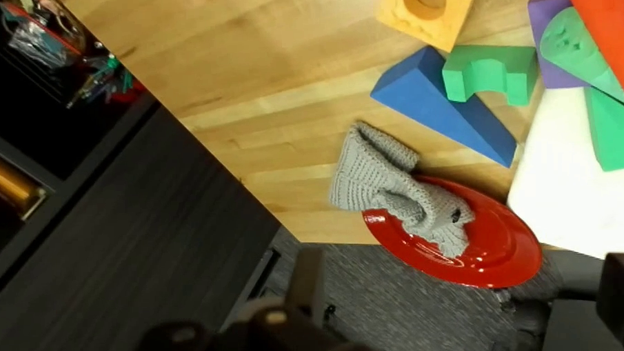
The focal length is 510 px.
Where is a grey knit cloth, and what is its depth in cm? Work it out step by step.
Location: (370, 171)
Edges: (338, 159), (472, 220)
Size in pixels = √((472 − 338)² + (220 − 159)²) = 147 px
Physical size ≈ 19.4 cm
Depth = focal length × physical size / size in pixels = 510 × 19.4 / 147 = 67.3 cm
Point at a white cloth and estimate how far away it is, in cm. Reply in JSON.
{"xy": [585, 219], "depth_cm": 54.3}
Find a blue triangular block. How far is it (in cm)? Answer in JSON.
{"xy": [443, 113], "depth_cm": 51.0}
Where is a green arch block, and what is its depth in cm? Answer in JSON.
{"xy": [511, 68], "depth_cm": 44.2}
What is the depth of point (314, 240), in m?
0.976
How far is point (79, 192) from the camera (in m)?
1.033
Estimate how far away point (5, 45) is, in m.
1.082
